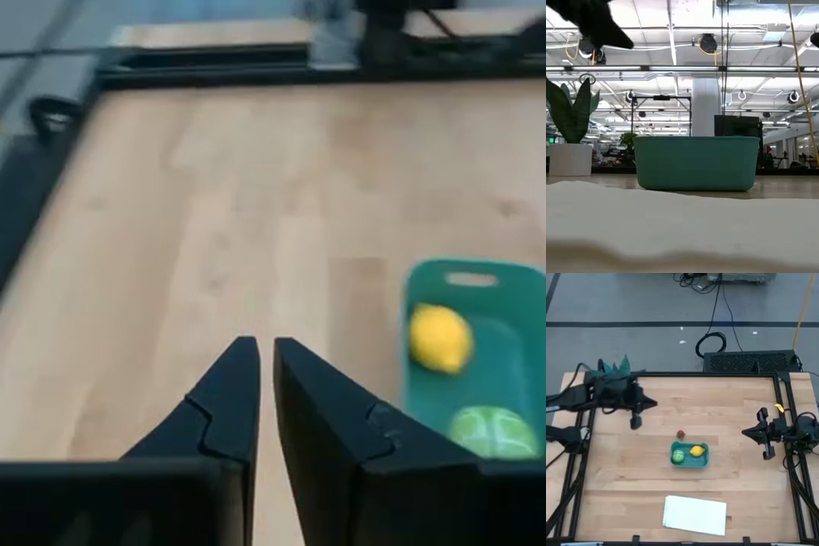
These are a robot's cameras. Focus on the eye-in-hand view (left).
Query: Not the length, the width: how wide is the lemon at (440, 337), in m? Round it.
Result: 0.04 m
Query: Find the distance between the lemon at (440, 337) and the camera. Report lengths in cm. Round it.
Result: 33 cm
